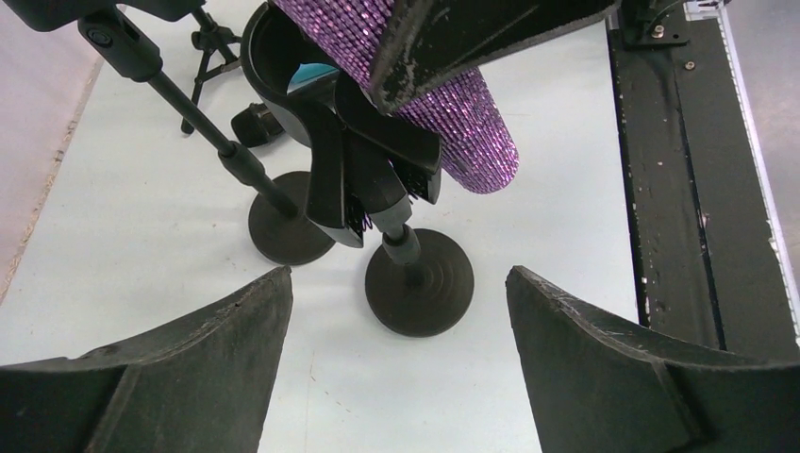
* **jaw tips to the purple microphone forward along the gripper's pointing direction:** 2.2 inches
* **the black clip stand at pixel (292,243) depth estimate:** 17.3 inches
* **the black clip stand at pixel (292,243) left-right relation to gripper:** Left
